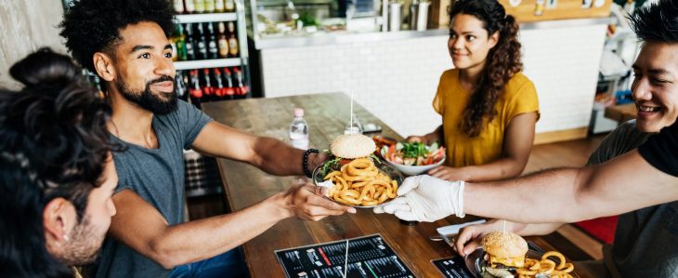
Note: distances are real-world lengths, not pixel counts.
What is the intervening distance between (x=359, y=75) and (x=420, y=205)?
3080 millimetres

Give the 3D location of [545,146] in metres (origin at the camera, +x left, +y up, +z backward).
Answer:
(-2.37, -0.09, -5.25)

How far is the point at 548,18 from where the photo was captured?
16.0 ft

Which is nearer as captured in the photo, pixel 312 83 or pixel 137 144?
pixel 137 144

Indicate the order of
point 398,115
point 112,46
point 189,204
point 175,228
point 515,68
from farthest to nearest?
1. point 398,115
2. point 189,204
3. point 515,68
4. point 112,46
5. point 175,228

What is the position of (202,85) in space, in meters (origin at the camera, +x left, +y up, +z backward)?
(1.28, 0.51, -4.29)

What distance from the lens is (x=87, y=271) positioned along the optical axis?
5.66 feet

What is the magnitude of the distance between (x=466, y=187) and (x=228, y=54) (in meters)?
3.15

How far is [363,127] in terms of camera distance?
2.77m

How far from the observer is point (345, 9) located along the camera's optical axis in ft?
15.8

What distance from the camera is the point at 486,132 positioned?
2445mm

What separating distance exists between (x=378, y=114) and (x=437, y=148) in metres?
2.34

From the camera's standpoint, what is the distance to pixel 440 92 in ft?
9.01

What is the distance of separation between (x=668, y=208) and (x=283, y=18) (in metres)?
4.18

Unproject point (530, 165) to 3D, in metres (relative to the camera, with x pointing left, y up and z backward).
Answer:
(-1.95, -0.27, -4.66)

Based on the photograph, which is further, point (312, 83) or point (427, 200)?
point (312, 83)

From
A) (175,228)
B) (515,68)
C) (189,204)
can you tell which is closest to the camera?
(175,228)

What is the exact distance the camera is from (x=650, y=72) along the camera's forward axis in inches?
59.3

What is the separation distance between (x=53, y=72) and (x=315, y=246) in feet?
3.22

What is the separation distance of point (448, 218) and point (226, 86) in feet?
9.91

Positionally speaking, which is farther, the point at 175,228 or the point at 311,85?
the point at 311,85

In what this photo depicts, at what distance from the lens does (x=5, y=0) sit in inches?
81.6

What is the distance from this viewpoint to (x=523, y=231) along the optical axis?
171 centimetres
